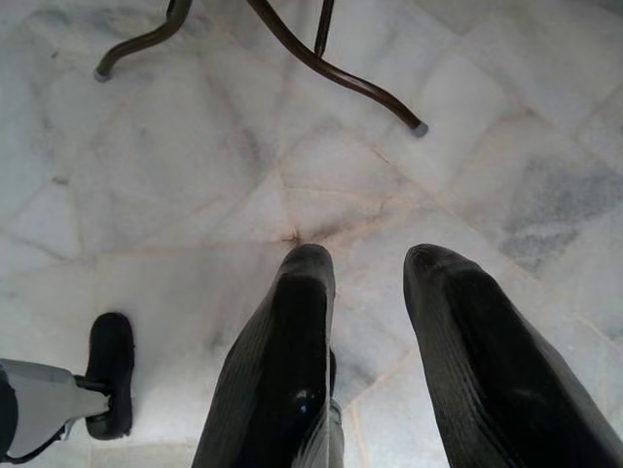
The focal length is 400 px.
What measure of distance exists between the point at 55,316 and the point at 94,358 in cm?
13.6

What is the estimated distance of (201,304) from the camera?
68.1cm

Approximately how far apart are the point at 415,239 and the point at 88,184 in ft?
2.029

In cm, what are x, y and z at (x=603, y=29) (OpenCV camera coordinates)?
(62.2, -43.6, 83.9)

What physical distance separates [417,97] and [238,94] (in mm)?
345

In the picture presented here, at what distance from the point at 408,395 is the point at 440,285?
628 mm

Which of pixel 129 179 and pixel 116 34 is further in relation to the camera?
pixel 116 34

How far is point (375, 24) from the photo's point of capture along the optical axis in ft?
2.595

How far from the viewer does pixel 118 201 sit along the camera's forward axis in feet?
2.403

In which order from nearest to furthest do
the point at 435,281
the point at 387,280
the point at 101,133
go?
the point at 435,281 → the point at 387,280 → the point at 101,133

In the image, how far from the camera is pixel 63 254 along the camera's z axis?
0.715 m

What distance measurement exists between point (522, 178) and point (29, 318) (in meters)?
0.913

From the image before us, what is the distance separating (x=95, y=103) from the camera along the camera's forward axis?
0.796m

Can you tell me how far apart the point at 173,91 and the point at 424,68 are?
19.72 inches

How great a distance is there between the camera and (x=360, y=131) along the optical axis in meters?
0.736

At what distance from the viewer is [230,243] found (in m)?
0.702

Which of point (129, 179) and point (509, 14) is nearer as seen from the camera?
point (129, 179)

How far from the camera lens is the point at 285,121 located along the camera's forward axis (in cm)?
74.9

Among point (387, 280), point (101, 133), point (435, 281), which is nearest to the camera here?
point (435, 281)

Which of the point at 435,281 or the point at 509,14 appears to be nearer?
the point at 435,281

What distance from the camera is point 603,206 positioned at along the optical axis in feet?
2.271

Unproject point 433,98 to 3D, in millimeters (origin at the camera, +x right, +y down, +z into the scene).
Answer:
(232, -255, 747)

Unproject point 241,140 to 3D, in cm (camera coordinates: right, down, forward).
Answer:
(-13.3, -17.4, 74.5)
